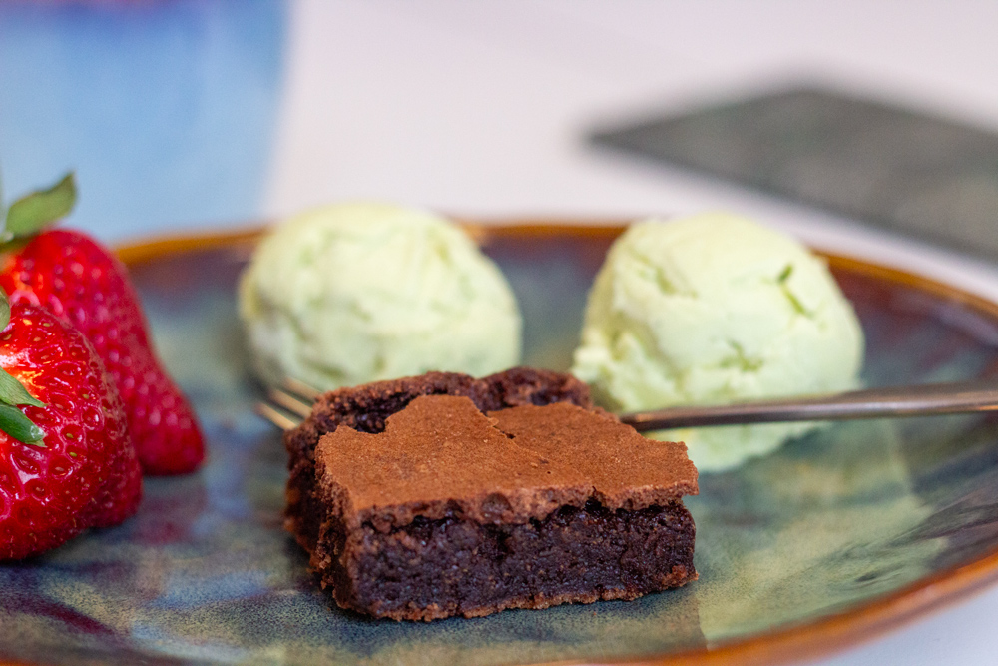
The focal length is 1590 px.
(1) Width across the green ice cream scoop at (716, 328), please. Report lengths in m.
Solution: 0.052 metres
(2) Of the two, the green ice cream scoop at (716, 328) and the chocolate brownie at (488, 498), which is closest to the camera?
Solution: The chocolate brownie
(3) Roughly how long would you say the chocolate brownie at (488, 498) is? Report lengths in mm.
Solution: 61 millimetres
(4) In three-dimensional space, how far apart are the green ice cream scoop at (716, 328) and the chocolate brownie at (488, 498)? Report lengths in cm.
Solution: 7.3 centimetres
